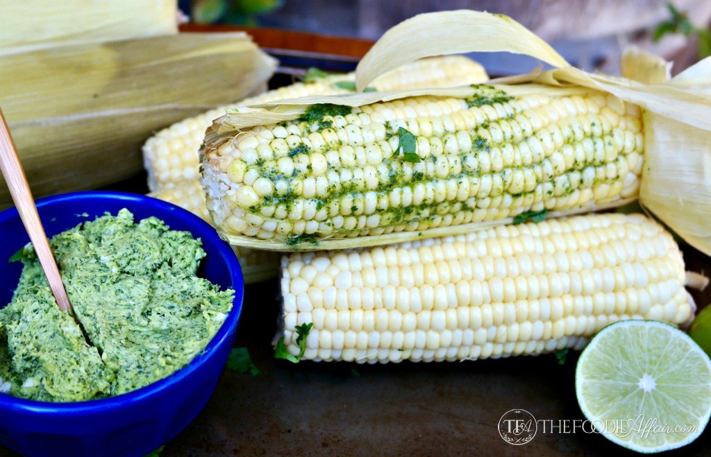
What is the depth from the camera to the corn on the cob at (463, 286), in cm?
32.8
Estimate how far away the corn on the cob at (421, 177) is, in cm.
31.5
